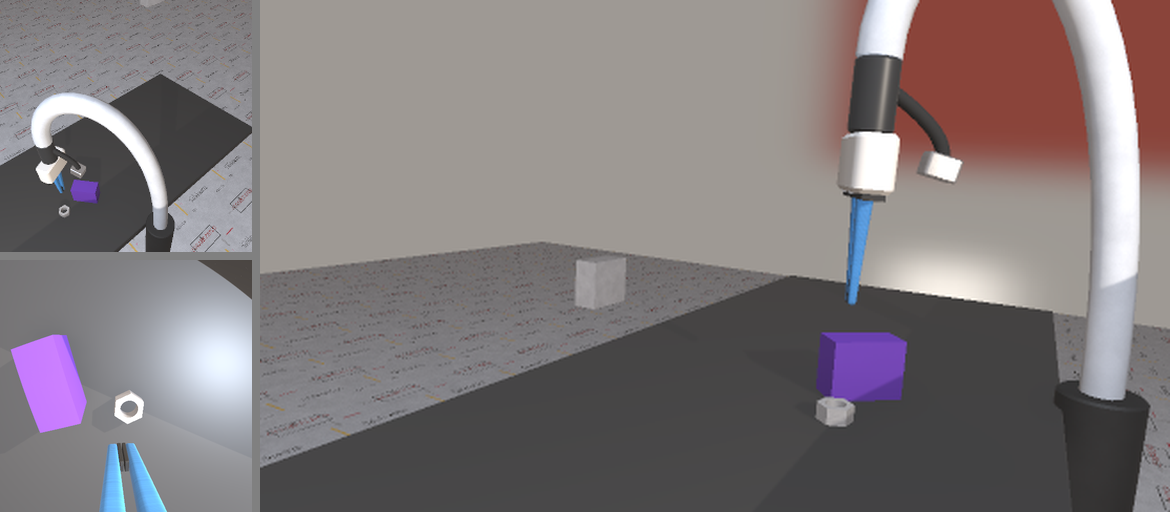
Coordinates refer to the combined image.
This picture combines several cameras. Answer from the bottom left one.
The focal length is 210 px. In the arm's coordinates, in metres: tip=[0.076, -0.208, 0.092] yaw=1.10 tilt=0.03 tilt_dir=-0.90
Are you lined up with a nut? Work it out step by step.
Nut: pixel (132, 414)
Spot straight below the gripper: (114, 397)
Offset right in the image ≈ 0.021 m
Offset up in the image ≈ -0.017 m
Image right, in the arm's axes = (cos(yaw), sin(yaw)) = (cos(1.10), sin(1.10)) = (0.454, 0.891)
Image up, in the arm's axes = (-sin(yaw), cos(yaw)) = (-0.891, 0.454)
Move = offset right * image right + offset up * image up = 0.021 * (0.454, 0.891) + (-0.017) * (-0.891, 0.454) = (0.025, 0.011) m
Goal = tip + move = (0.076, -0.208) + (0.025, 0.011) = (0.101, -0.197) m
Length of the move = sqrt(0.025^2 + 0.011^2) = 0.027 m
Lined up (within 0.02 m)? 0.027 >= 0.02, so no
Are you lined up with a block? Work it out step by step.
Block: pixel (51, 382)
Spot straight below the gripper: (114, 397)
Offset right in the image ≈ -0.058 m
Offset up in the image ≈ 0.036 m
Image right, in the arm's axes = (cos(yaw), sin(yaw)) = (cos(1.10), sin(1.10)) = (0.454, 0.891)
Image up, in the arm's axes = (-sin(yaw), cos(yaw)) = (-0.891, 0.454)
Move = offset right * image right + offset up * image up = -0.058 * (0.454, 0.891) + 0.036 * (-0.891, 0.454) = (-0.058, -0.035) m
Goal = tip + move = (0.076, -0.208) + (-0.058, -0.035) = (0.018, -0.243) m
Length of the move = sqrt((-0.058)^2 + (-0.035)^2) = 0.068 m
Lined up (within 0.02 m)? 0.068 >= 0.02, so no
